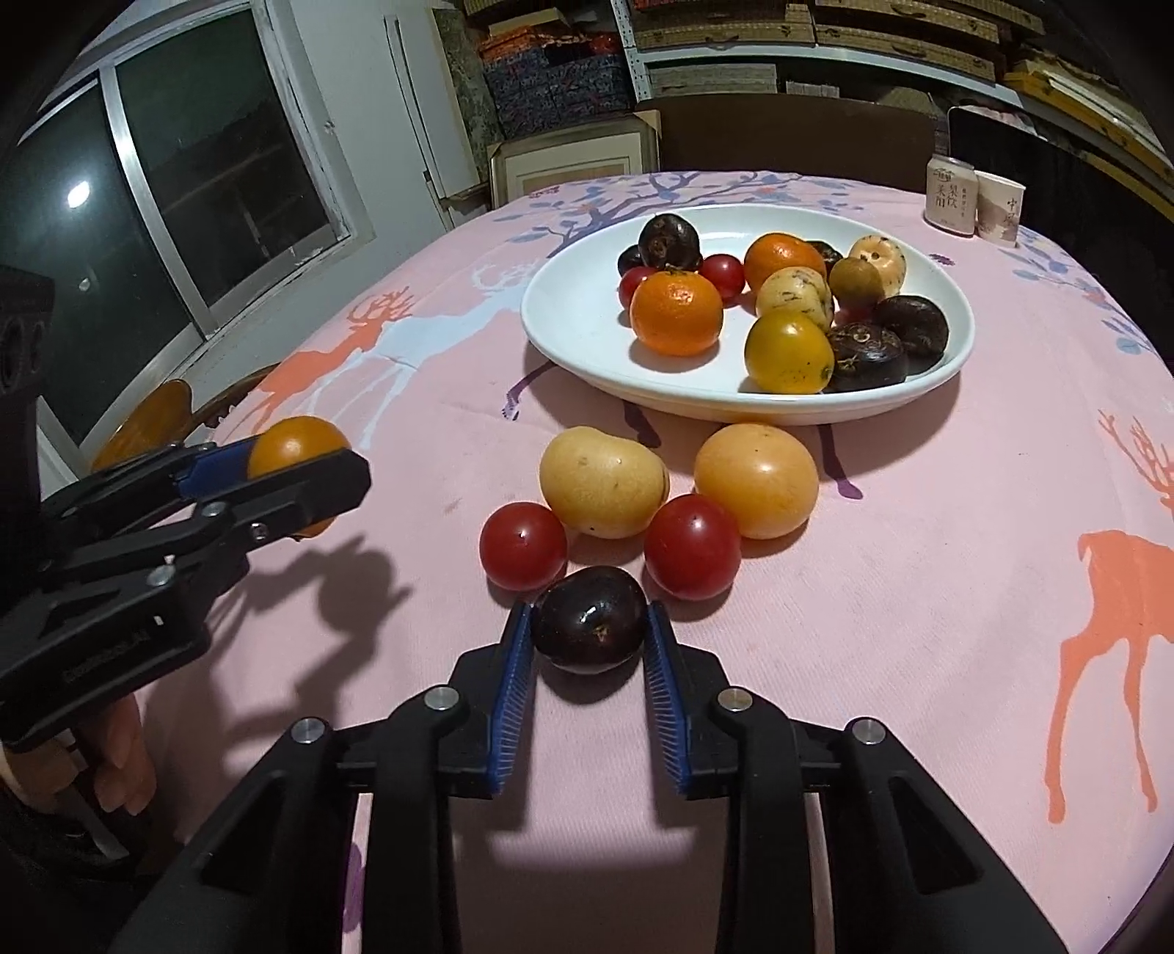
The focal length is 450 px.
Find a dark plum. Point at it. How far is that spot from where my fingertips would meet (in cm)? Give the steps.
Where the fingertips would meet: at (594, 625), depth ≈ 12.9 cm
Dark plum: at (589, 630), depth ≈ 10.5 cm
Ahead = object depth − fingertip depth = 10.5 − 12.9 = -2.4 cm
Right of the fingertips ≈ -0.1 cm
Down from the fingertips ≈ -0.6 cm
Straight-line distance = √(ahead² + right² + down²) = √((-2.4)² + (-0.1)² + (-0.6)²) = 2.5 cm
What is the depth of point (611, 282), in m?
0.281
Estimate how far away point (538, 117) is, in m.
1.201
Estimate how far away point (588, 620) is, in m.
0.106
